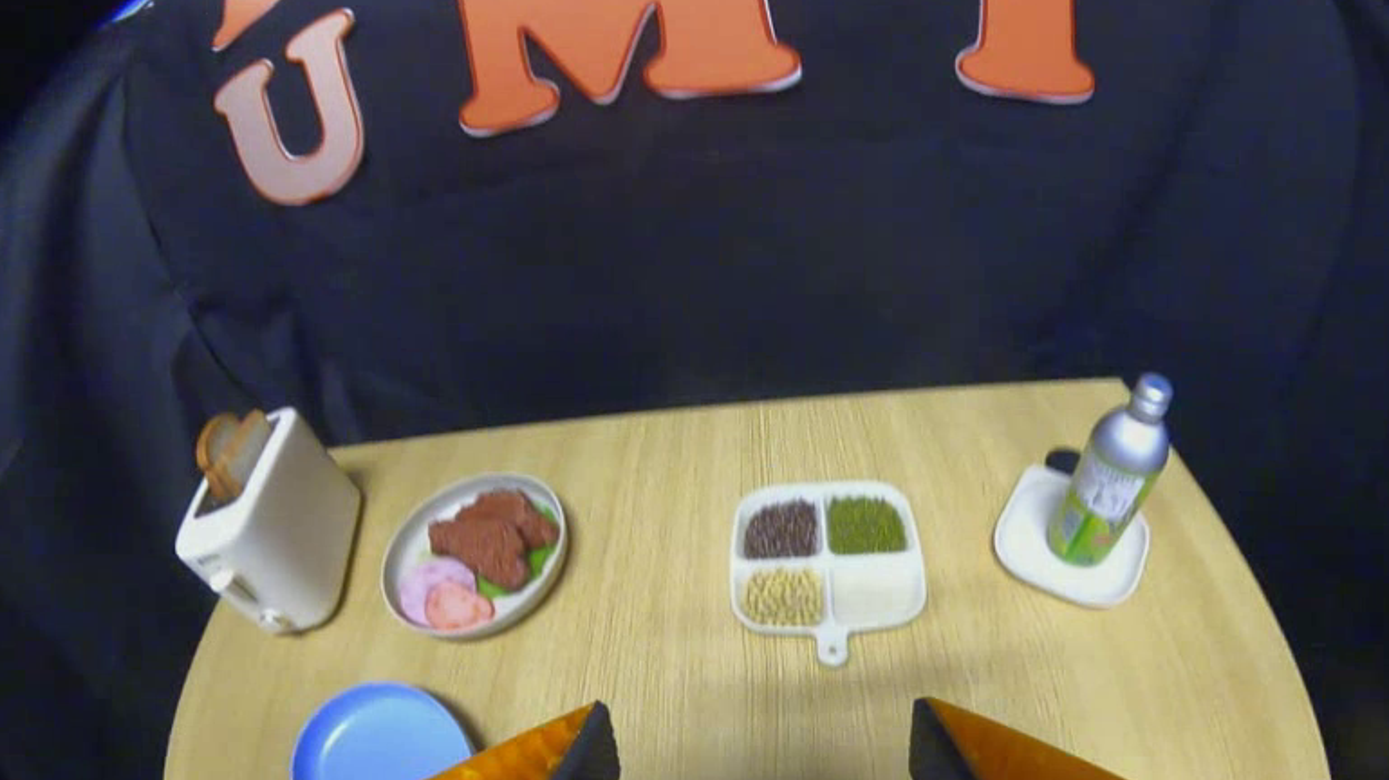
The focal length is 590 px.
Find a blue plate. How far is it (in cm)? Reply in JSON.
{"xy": [382, 739], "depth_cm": 37.3}
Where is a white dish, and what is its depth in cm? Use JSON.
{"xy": [871, 582], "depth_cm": 45.4}
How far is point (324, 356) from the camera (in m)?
0.74
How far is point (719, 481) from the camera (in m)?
0.59
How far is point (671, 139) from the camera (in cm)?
48.6
